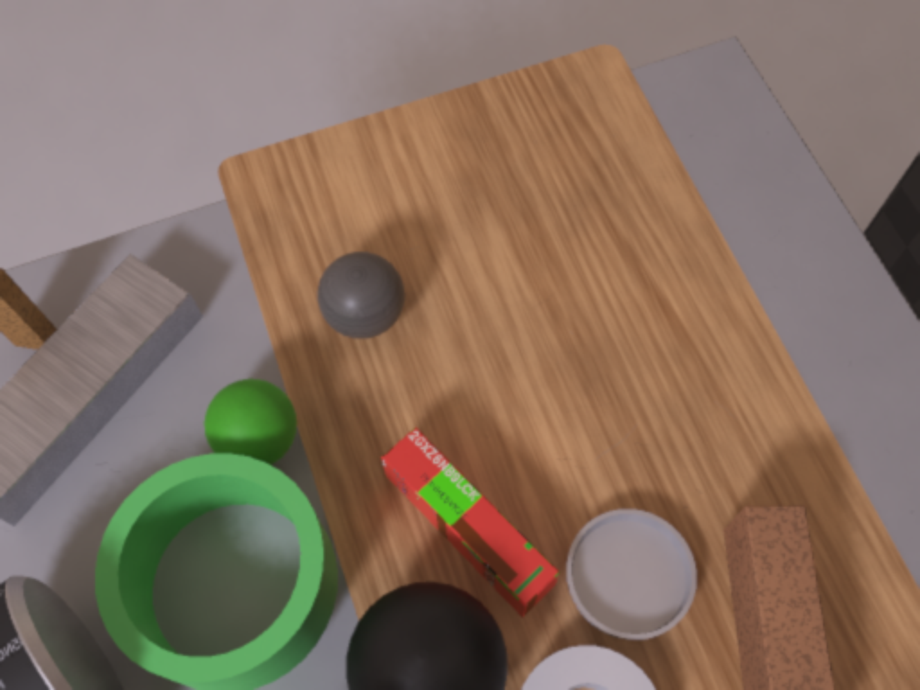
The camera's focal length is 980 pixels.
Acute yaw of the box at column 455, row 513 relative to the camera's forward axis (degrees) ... 42
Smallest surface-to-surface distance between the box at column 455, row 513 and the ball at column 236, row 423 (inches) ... 1.7
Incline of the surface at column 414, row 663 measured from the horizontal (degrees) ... 9
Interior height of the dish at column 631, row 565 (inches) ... 0.3
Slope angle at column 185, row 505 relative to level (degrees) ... 90
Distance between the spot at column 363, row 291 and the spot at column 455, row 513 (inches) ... 4.5
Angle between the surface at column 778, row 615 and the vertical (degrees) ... 90
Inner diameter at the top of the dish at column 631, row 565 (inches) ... 2.1
